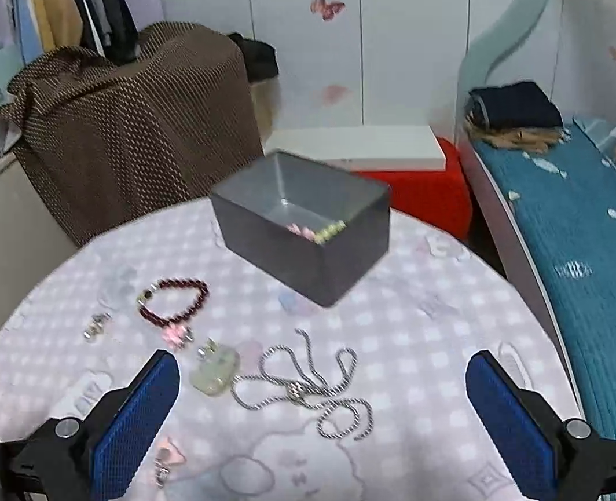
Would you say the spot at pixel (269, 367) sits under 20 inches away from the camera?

Yes.

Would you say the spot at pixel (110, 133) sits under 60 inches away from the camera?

Yes.

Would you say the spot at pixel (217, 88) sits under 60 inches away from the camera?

Yes.

